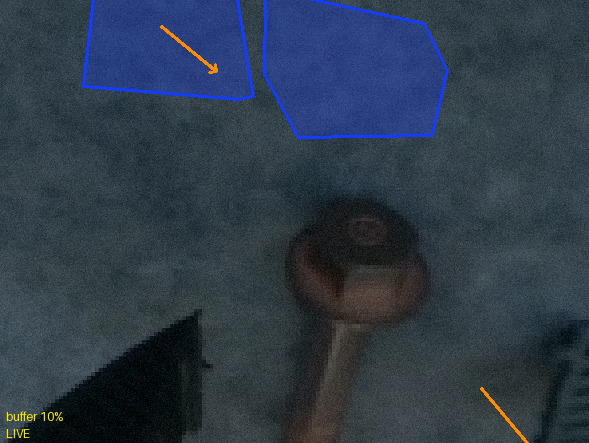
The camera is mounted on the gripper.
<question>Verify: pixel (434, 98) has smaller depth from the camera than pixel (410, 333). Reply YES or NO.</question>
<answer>YES.</answer>
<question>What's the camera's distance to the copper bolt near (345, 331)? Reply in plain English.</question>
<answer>Somewhere near 11.1 centimetres.</answer>
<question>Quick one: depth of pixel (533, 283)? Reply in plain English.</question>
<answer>About 11.1 centimetres.</answer>
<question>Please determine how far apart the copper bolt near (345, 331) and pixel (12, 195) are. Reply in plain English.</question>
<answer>It comes to 6.2 centimetres.</answer>
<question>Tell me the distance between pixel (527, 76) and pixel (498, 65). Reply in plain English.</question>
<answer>approx 0.4 centimetres</answer>
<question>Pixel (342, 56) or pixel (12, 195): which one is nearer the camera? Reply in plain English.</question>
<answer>The nearer one is pixel (342, 56).</answer>
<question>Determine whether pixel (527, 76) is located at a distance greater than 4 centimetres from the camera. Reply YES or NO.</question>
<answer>YES.</answer>
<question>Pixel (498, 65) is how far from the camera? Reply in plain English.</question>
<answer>Maybe 9.3 centimetres.</answer>
